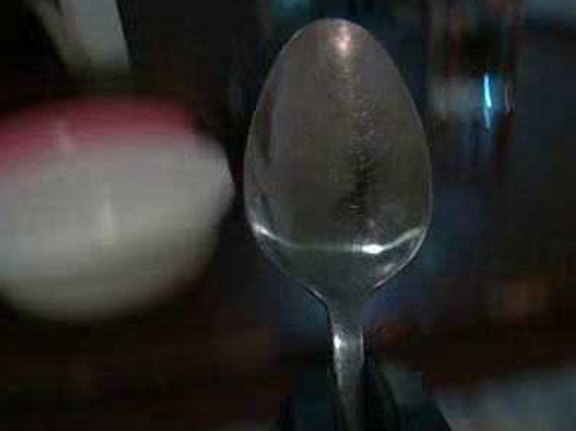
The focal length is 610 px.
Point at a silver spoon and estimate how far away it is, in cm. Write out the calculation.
Position in the image: (339, 154)
Endpoints: (259, 245), (419, 245)
Size in pixels = 419 - 259 = 160 px
True size ≈ 3.4 cm
Depth = focal length * true size / size in pixels = 610 * 3.4 / 160 = 13.0 cm
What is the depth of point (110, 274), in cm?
28.2
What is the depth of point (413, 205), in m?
0.126
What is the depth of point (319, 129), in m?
0.125
